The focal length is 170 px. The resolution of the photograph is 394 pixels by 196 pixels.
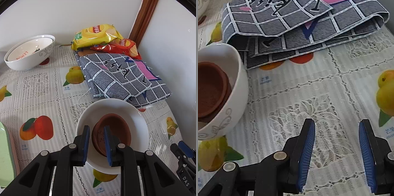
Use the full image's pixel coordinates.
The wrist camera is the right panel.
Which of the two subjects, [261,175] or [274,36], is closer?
[261,175]

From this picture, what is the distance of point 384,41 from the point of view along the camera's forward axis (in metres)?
0.220

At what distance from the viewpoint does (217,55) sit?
20.6 cm

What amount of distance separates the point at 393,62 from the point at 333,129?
0.126 metres

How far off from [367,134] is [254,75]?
7.27 inches

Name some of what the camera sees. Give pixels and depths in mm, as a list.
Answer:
- white bowl (229, 114): 159 mm
- nested brown bowls (204, 91): 197 mm

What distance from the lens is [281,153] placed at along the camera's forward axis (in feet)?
0.282

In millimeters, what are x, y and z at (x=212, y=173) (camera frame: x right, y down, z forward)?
(-111, 94, 182)

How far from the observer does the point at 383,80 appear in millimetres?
192

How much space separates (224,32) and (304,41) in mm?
120

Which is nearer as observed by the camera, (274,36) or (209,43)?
(274,36)

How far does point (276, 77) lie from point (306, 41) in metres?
0.066

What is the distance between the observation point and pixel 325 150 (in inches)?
6.69

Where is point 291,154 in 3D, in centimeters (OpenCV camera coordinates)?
(-0.3, 2.9, 8.6)

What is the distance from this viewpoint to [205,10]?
37.8 cm

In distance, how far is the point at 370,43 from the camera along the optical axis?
0.734ft

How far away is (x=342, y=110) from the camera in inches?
7.38

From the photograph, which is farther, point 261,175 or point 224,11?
point 224,11
